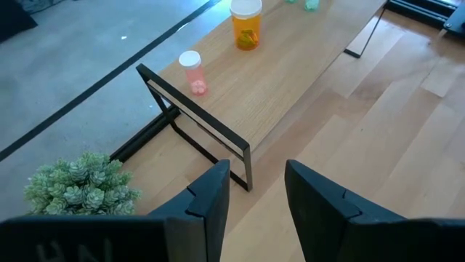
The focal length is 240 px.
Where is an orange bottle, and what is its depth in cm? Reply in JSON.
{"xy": [247, 26], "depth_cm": 33.2}
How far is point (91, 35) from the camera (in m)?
1.810
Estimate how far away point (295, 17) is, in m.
0.401
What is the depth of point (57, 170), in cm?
30.5
